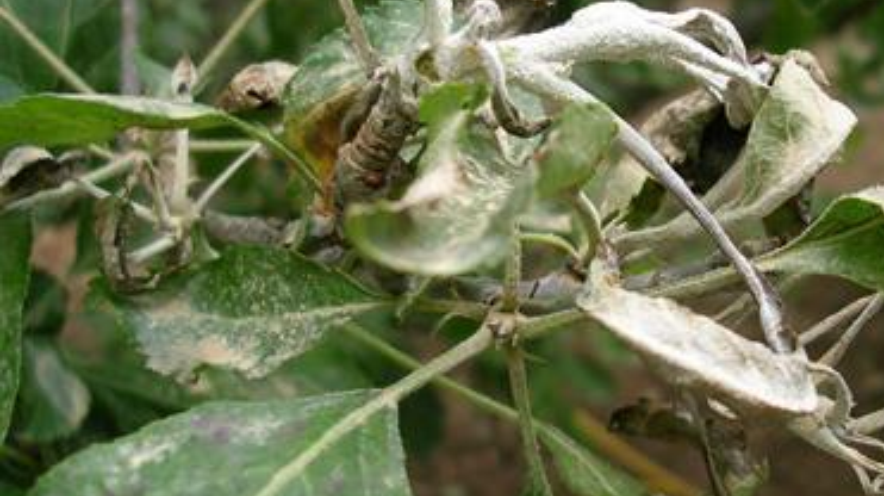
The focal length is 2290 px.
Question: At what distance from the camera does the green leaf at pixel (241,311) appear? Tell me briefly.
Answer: The depth is 0.458 metres.

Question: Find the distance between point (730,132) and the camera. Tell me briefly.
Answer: The camera is 0.459 metres from point (730,132).

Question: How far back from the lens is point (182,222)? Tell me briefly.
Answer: Looks like 0.482 metres.

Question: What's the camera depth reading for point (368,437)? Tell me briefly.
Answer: 0.440 metres, roughly.

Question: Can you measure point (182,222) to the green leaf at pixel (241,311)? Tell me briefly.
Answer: Straight line: 0.033 metres.

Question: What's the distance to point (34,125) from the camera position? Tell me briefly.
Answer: Roughly 0.444 metres from the viewpoint.

